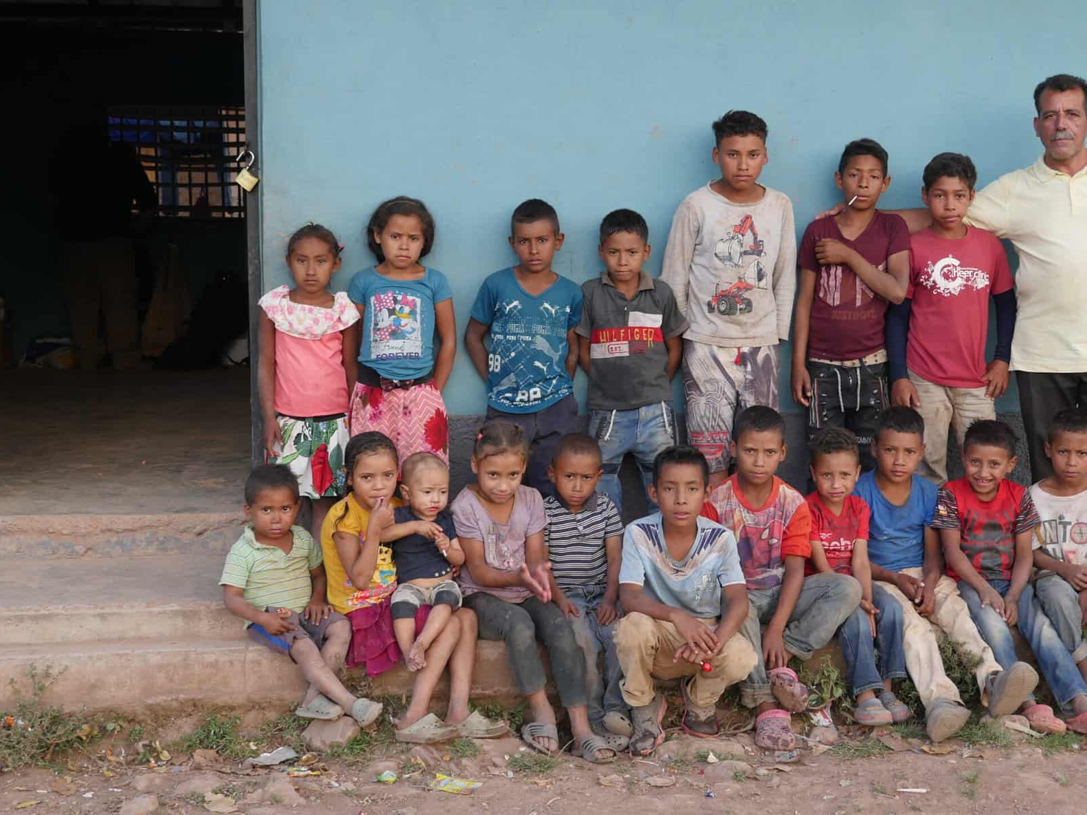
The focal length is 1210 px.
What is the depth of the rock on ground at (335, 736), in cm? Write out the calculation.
Opposite edges: (300, 738), (362, 730)
Actual span ≈ 17.1 cm
Apparent span = √((362 − 300)² + (738 − 730)²) = 63 px
Depth = focal length × actual span ÷ apparent span = 1210 × 17.1 ÷ 63 = 328.4 cm
